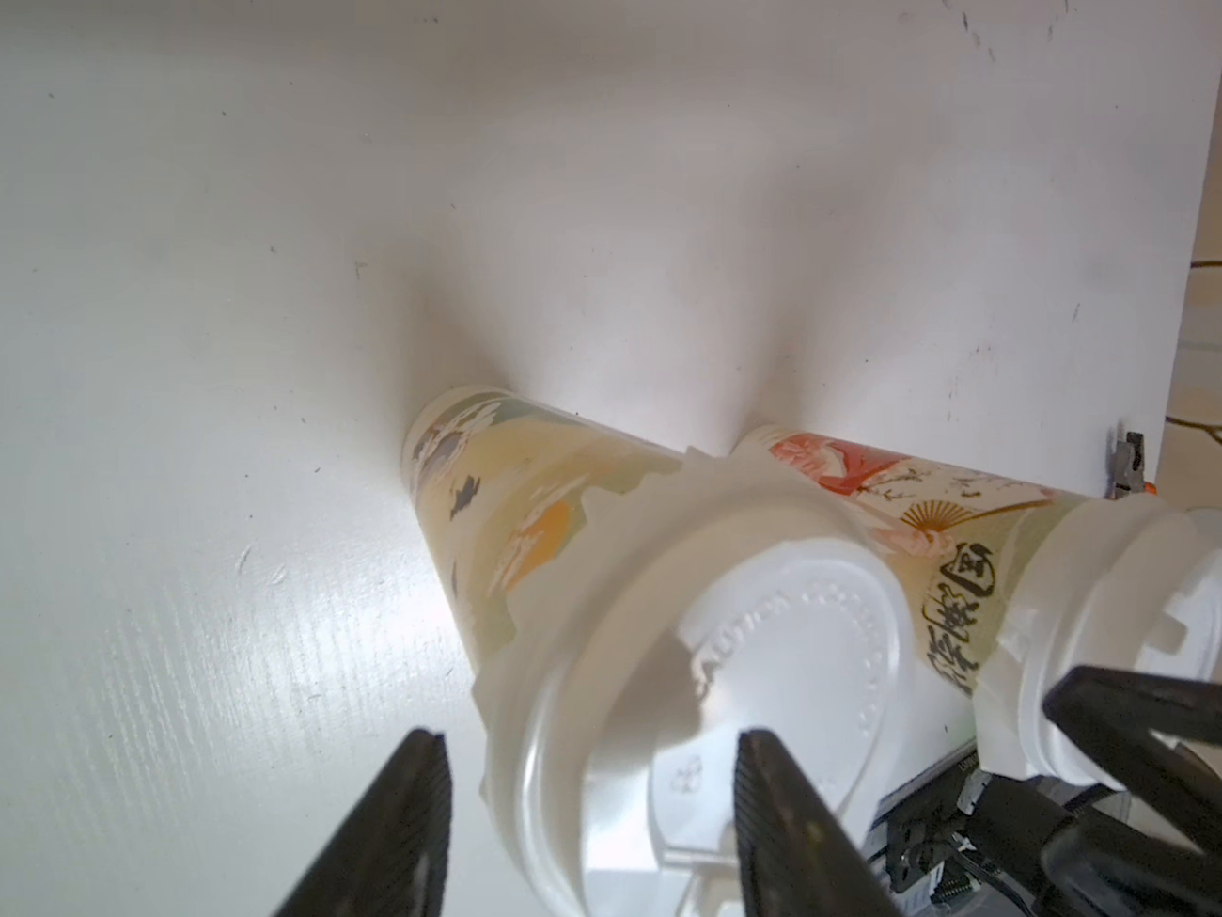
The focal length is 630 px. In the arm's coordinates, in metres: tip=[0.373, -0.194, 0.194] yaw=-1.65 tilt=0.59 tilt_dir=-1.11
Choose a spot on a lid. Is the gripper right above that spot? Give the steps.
Lid: pixel (749, 628)
Going straight down, the gripper lands at: (575, 737)
Error right in the picture ≈ 0.033 m
Error up in the picture ≈ 0.011 m
Picture right, in the arm's axes = (cos(yaw), sin(yaw)) = (cos(-1.65), sin(-1.65)) = (-0.079, -0.997)
Picture up, in the arm's axes = (-sin(yaw), cos(yaw)) = (0.997, -0.079)
Move = error right · picture right + error up · picture up = 0.033 · (-0.079, -0.997) + 0.011 · (0.997, -0.079) = (0.008, -0.034) m
New position = tip + move = (0.373, -0.194) + (0.008, -0.034) = (0.381, -0.228) m
Distance to move = √(0.008² + (-0.034)²) = 0.035 m
Lined up (within 0.02 m)? 0.035 ≥ 0.02, so no
